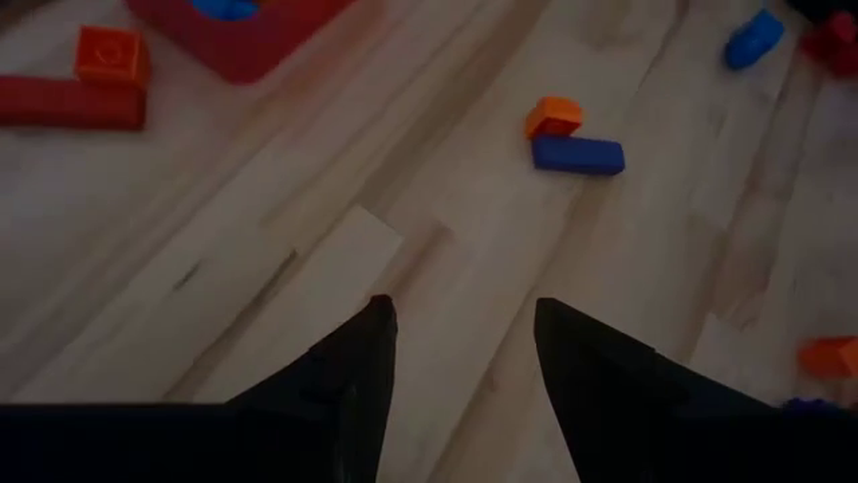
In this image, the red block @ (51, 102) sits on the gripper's left.
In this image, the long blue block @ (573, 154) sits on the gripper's right.
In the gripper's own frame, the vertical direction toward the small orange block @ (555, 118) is up.
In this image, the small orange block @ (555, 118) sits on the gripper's right.
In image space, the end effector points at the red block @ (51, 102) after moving up.
